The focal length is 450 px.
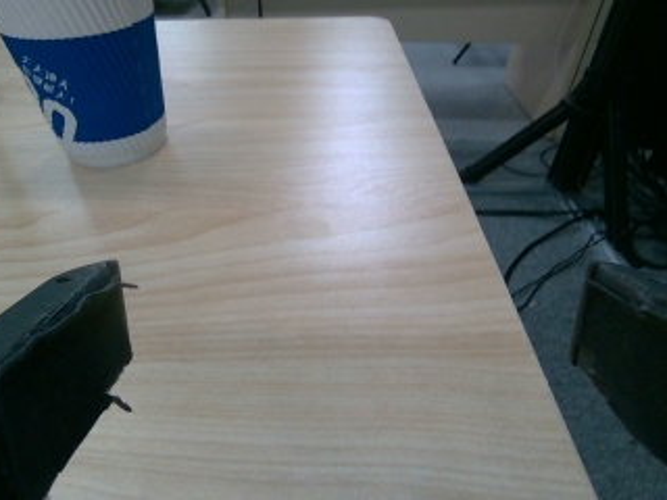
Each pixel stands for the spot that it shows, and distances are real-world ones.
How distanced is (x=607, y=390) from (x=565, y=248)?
48.91 inches

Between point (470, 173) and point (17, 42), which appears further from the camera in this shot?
point (470, 173)

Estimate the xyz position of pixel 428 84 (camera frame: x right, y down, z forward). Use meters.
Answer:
(0.427, -0.751, 2.070)

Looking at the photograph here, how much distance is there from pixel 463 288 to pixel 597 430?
2.700 feet

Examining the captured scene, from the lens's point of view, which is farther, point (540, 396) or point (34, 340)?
point (540, 396)

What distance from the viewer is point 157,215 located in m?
0.208

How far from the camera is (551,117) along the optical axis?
1276 millimetres

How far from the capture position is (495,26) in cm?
147.7

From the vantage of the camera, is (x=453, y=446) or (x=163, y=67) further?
(x=163, y=67)

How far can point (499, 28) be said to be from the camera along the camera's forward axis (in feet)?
4.858

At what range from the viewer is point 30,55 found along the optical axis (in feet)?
0.639

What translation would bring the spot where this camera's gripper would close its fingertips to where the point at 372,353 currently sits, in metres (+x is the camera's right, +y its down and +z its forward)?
(0.009, 0.028, 0.040)

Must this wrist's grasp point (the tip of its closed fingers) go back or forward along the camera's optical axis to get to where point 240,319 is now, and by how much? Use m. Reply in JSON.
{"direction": "forward", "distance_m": 0.049}

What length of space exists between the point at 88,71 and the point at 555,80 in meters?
1.764

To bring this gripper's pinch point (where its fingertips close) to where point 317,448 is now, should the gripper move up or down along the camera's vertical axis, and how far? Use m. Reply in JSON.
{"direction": "down", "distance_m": 0.049}

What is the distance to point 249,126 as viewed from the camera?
0.916ft

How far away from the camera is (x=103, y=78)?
0.679 ft

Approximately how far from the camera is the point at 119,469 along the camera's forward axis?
4.74 inches

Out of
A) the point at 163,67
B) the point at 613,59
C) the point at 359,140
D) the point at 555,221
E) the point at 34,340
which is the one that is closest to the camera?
the point at 34,340

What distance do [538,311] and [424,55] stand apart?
5.827 ft

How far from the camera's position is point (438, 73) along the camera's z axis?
217.9 cm

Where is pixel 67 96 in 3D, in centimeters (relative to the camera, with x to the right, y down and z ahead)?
(-12.6, -7.3, 20.8)

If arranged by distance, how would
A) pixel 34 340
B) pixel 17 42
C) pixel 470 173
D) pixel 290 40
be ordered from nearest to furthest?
pixel 34 340 → pixel 17 42 → pixel 290 40 → pixel 470 173

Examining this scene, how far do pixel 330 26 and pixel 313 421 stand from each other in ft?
1.379

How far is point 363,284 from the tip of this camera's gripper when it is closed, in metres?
0.065

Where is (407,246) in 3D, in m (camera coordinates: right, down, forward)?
(0.031, -0.001, 0.194)

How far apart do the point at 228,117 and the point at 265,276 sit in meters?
0.152
